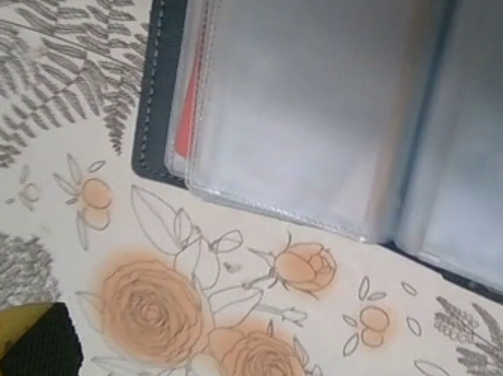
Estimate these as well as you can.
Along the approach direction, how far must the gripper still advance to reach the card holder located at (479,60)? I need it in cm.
Around 6.9 cm forward.
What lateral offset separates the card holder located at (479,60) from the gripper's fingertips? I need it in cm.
3.6 cm right or so.
